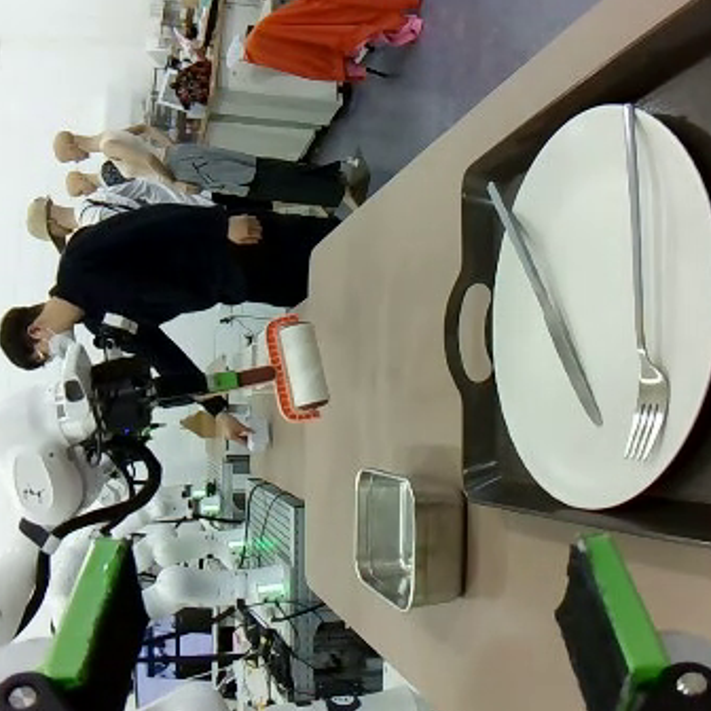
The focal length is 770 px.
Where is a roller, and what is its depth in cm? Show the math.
Location: (293, 348)
Opposite edges: (287, 315), (306, 417)
Apparent span = sqrt((306 - 287)^2 + (417 - 315)^2) = 104 px
Physical span ≈ 13.0 cm
Depth = focal length * physical span / apparent span = 770 * 13.0 / 104 = 96.2 cm
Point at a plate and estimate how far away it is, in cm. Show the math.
Location: (570, 206)
Opposite edges: (591, 509), (622, 116)
Apparent span = sqrt((622 - 591)^2 + (509 - 116)^2) = 394 px
Physical span ≈ 25.0 cm
Depth = focal length * physical span / apparent span = 770 * 25.0 / 394 = 48.9 cm
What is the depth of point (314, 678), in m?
2.194
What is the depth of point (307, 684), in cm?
218.0
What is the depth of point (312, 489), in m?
1.281
